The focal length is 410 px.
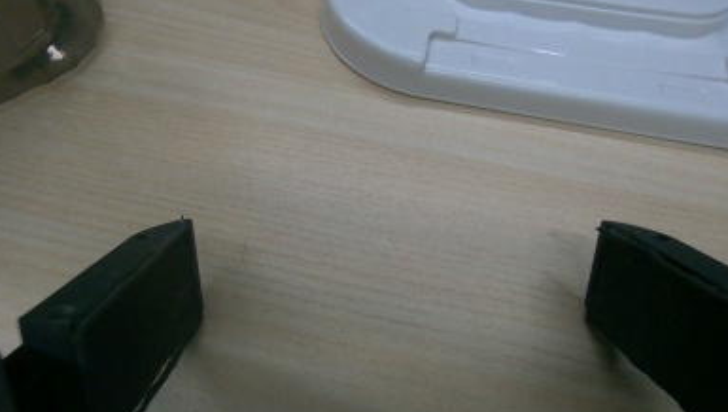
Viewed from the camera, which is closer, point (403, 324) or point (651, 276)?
point (651, 276)

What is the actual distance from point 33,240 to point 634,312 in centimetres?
13.8

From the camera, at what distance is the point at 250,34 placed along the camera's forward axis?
5.47 inches

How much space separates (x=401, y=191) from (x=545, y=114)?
0.051m

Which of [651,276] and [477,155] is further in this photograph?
[477,155]

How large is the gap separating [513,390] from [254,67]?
0.384 feet

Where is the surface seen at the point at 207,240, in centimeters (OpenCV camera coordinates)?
(-4.0, 0.9, 10.4)

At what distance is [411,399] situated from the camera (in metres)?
0.089

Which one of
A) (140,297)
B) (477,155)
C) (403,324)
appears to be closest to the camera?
(140,297)

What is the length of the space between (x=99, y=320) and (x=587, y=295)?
9.5cm

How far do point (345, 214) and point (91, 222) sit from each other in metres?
0.067

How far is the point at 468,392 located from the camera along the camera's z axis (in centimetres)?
8.9

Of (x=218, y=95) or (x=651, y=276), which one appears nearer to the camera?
(x=651, y=276)

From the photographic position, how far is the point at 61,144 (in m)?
0.117

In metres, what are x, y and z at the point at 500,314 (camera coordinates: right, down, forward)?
(0.032, 0.026, 0.098)

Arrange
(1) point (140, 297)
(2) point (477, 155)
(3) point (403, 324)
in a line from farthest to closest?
(2) point (477, 155) → (3) point (403, 324) → (1) point (140, 297)

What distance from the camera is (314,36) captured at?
139mm

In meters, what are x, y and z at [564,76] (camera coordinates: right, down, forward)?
(0.058, -0.037, 0.120)

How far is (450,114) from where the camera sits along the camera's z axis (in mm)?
125

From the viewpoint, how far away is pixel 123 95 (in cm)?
12.6

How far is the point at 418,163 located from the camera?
11.6 centimetres

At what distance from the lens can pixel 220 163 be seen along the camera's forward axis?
115 millimetres

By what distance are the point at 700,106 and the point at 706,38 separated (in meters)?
0.033
